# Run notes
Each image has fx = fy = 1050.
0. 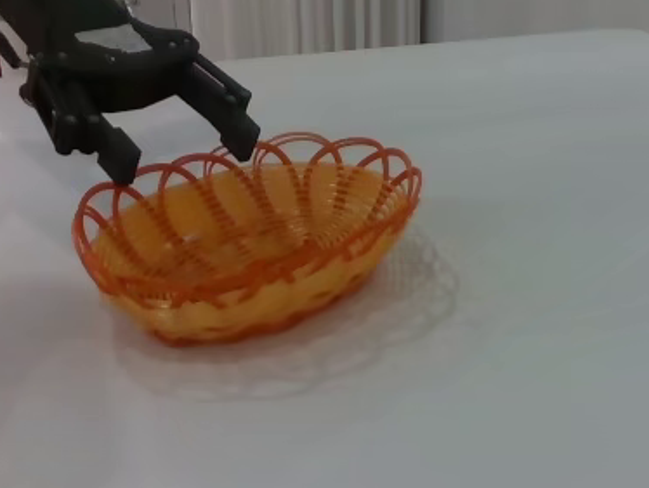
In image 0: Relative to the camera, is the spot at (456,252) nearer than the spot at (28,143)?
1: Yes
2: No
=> 1: Yes
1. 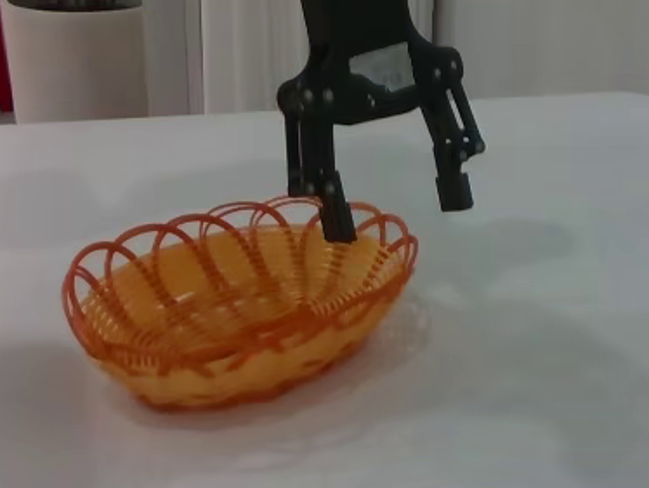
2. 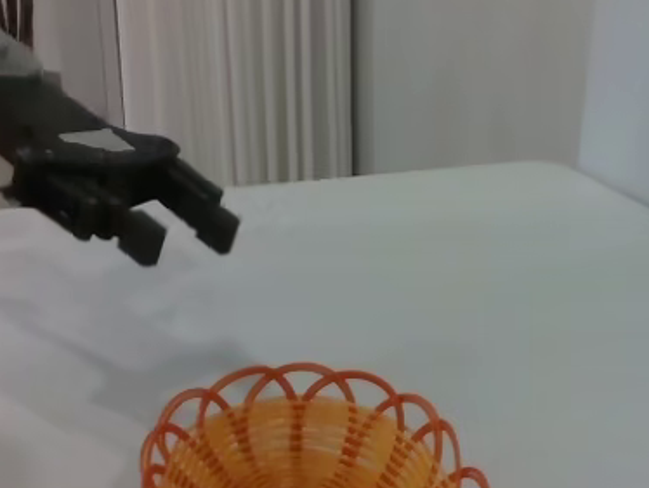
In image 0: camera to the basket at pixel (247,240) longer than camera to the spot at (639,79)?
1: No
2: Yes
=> 1: No
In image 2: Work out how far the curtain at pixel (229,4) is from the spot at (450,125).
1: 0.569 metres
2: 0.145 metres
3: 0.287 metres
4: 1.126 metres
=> 1: 0.569 metres
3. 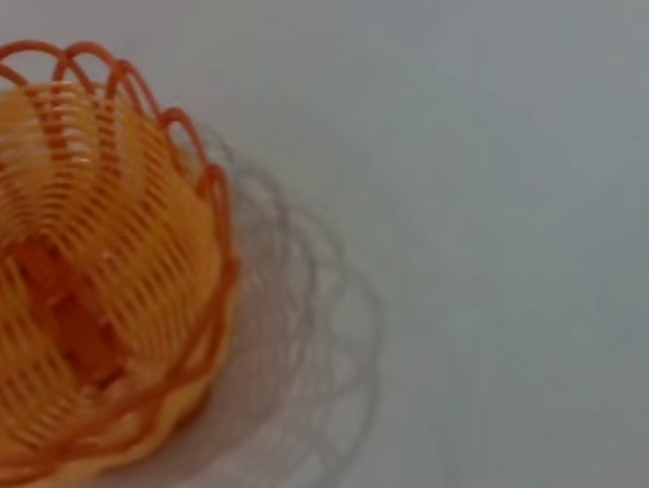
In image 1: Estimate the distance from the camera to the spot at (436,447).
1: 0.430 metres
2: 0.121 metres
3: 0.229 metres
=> 1: 0.430 metres
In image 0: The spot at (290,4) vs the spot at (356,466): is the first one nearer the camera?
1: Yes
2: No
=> 2: No
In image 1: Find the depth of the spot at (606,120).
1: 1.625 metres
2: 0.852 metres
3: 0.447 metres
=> 2: 0.852 metres
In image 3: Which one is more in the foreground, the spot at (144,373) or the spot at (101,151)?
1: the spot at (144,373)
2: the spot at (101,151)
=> 1: the spot at (144,373)
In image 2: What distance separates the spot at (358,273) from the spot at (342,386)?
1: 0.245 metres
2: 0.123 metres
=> 1: 0.245 metres
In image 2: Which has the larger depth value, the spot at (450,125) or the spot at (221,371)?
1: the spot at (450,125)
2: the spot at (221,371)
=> 1: the spot at (450,125)
